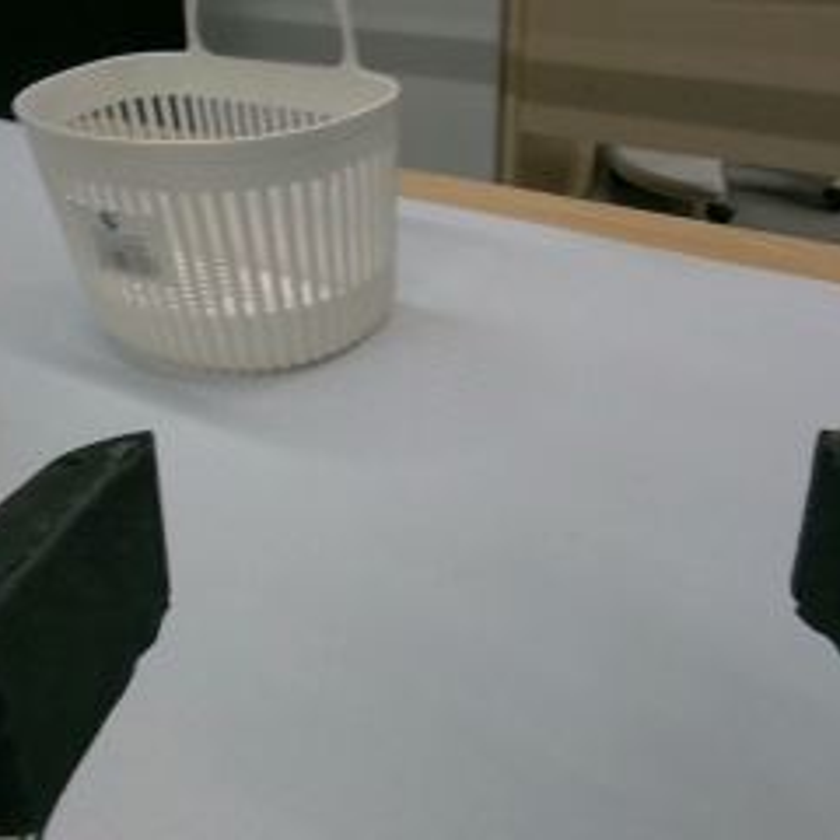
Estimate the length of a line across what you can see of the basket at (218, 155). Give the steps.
Physical span ≈ 13.8 cm
Edges: (73, 250), (392, 125)
Apparent span = √((392 - 73)² + (250 - 125)²) = 343 px
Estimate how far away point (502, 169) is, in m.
1.534
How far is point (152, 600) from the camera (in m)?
0.090
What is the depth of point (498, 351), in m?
0.334
